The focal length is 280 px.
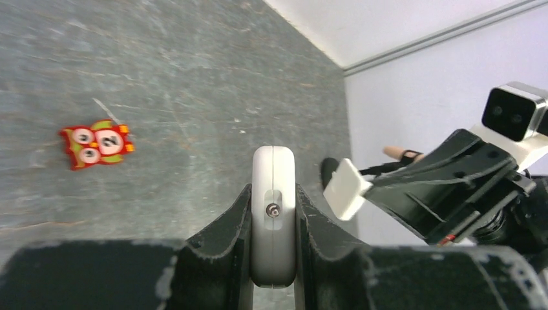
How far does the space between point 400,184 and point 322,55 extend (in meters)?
0.74

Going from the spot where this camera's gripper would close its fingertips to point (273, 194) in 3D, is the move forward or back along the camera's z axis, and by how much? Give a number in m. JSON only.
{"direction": "back", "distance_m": 0.044}

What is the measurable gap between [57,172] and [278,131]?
0.41 metres

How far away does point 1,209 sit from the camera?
0.27 meters

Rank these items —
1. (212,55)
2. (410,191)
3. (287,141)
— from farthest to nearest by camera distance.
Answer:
(287,141)
(212,55)
(410,191)

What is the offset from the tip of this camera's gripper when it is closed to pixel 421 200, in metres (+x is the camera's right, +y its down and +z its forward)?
(0.126, 0.020, 0.091)

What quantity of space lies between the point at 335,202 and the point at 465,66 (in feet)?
2.63

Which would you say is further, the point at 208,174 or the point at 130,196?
the point at 208,174

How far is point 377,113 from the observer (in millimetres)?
941

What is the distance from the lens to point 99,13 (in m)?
0.37

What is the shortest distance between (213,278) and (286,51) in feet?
2.39

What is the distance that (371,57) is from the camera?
3.174 ft

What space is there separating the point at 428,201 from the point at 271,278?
0.20 metres

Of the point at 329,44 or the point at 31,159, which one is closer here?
the point at 31,159

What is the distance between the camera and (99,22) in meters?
0.36

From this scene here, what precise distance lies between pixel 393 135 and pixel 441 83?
8.05 inches

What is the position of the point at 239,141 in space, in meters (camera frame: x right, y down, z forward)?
(-0.074, -0.026, 0.532)

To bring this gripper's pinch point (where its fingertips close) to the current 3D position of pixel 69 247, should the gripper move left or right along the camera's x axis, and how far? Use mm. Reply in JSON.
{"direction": "left", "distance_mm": 25}

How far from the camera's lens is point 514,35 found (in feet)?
2.43

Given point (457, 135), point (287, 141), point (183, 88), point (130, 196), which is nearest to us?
point (457, 135)

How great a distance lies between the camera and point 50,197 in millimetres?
296

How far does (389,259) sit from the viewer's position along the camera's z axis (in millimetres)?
34

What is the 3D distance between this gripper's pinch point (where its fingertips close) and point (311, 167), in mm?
579

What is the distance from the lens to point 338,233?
0.09m

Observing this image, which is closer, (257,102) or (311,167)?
(257,102)

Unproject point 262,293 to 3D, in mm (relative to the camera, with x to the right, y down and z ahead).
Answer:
(-30, 256, 512)

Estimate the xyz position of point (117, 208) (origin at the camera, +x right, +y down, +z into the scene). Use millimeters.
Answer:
(-202, 67, 346)
